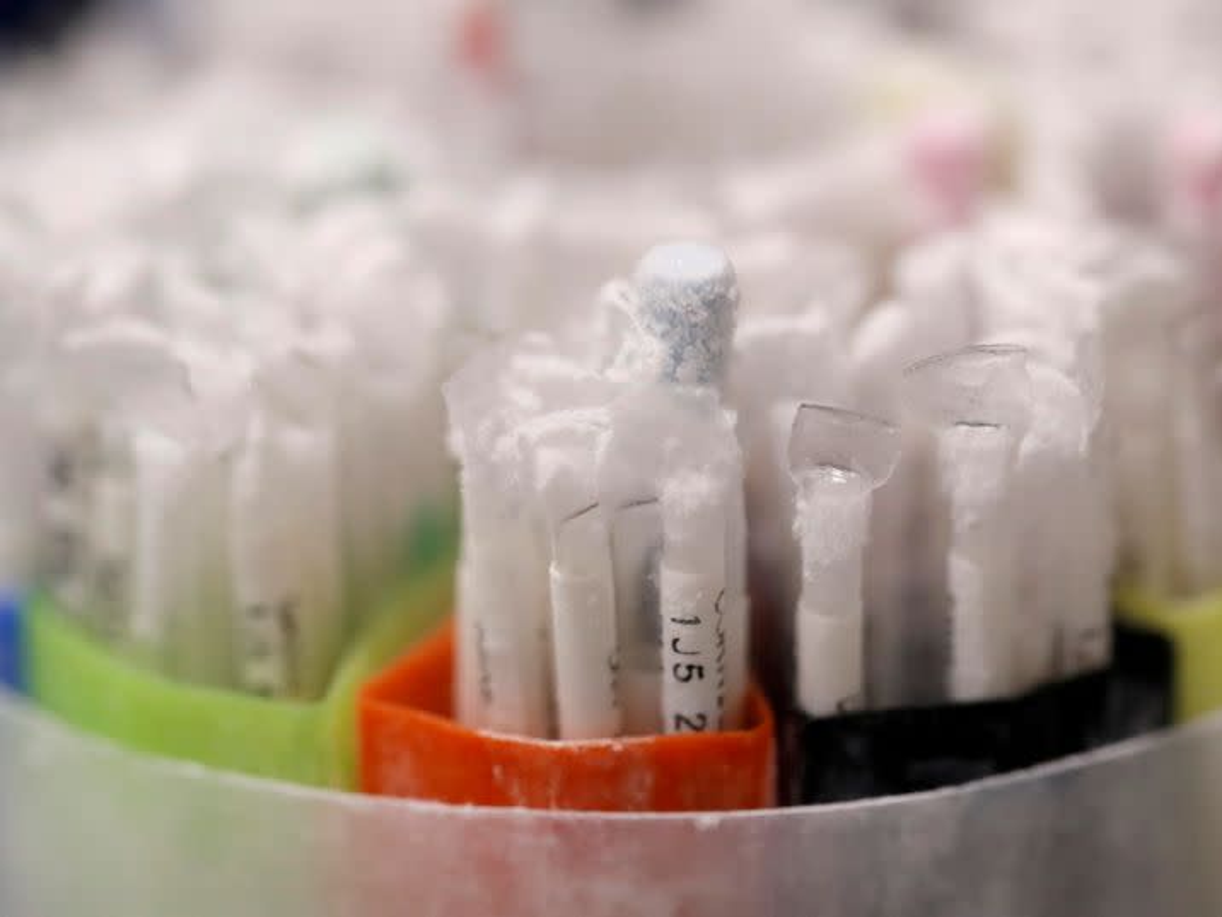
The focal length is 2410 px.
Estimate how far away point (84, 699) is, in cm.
8.9
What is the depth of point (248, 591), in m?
0.087
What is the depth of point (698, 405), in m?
0.080
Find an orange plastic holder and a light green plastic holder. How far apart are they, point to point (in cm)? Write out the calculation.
Orange plastic holder: pixel (546, 765), depth ≈ 8.0 cm
Light green plastic holder: pixel (226, 712), depth ≈ 8.5 cm
Gap across the image ≈ 1.2 cm
Depth gap = 8.5 − 8.0 = 0.5 cm
Straight-line distance = √(gap across the image² + depth gap²) = √(1.2² + 0.5²) = 1.3 cm
